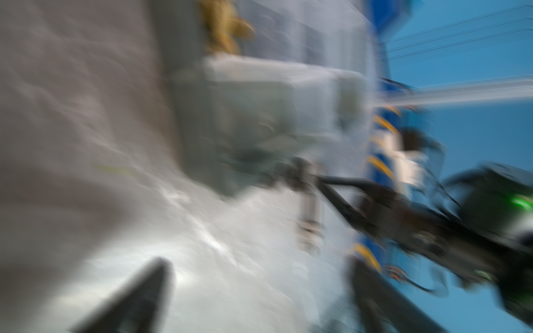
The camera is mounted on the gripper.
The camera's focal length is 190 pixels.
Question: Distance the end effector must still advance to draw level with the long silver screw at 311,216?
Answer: around 160 millimetres

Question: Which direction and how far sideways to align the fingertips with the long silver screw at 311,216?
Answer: 82 millimetres right

